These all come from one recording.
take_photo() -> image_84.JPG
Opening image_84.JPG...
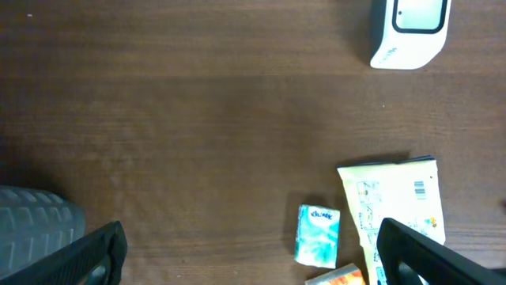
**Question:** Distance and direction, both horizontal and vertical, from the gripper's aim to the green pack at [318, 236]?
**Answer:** Right 8.6 cm; down 18.9 cm.

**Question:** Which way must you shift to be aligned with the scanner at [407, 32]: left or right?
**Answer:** Right.

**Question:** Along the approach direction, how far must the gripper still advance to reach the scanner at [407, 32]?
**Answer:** Approximately 31.7 cm.

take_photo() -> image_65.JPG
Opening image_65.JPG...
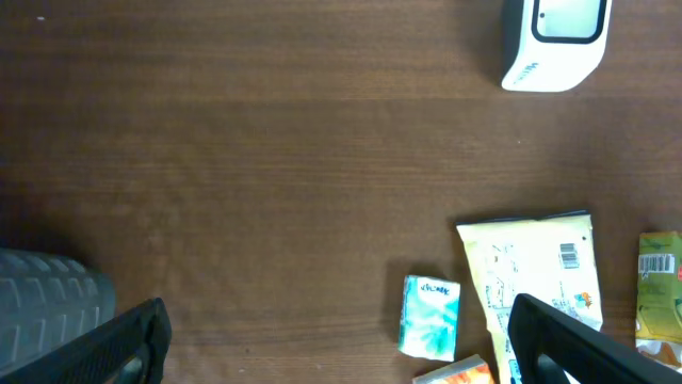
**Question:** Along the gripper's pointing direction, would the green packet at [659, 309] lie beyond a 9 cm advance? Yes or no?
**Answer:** Yes.

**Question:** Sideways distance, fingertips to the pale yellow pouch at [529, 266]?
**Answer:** Right 18.8 cm.

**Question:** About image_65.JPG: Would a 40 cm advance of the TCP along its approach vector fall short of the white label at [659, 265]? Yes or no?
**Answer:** No.

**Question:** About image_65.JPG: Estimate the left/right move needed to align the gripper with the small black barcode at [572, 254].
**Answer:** Right 23.3 cm.

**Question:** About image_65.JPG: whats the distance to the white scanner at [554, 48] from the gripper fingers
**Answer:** Approximately 38.5 cm.

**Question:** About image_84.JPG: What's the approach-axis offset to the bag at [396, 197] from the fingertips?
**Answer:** Approximately 20.9 cm.

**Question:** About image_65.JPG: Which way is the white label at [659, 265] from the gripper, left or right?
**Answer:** Right.

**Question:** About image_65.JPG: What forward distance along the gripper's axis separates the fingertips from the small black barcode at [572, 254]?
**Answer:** Approximately 21.4 cm.

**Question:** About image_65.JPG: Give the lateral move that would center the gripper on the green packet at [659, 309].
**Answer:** Right 31.6 cm.

